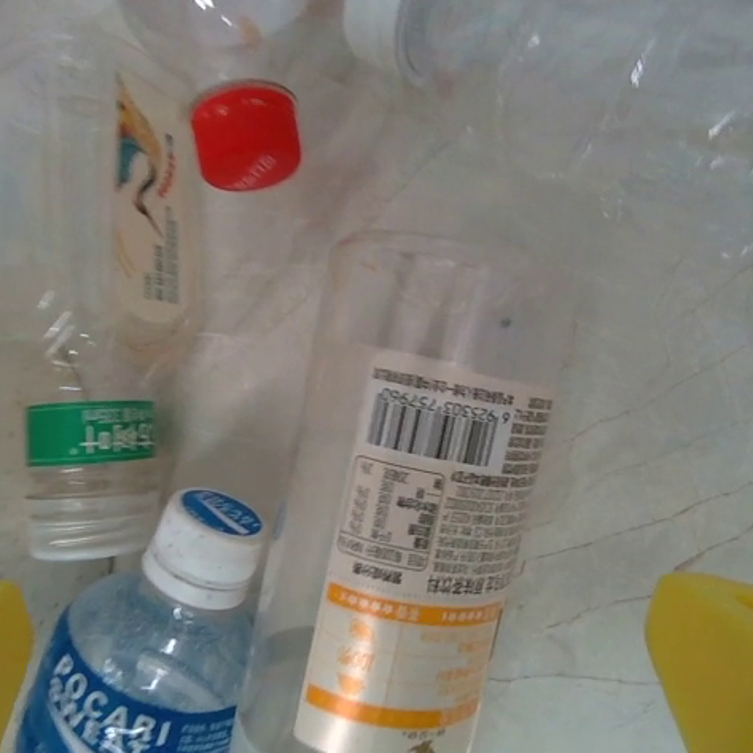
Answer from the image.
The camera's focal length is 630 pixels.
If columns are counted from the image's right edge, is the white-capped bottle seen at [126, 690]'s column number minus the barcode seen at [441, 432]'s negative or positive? positive
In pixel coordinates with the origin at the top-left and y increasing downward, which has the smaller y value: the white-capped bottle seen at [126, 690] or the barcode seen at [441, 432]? the barcode
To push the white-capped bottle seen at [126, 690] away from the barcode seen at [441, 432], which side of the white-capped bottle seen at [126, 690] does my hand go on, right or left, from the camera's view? right
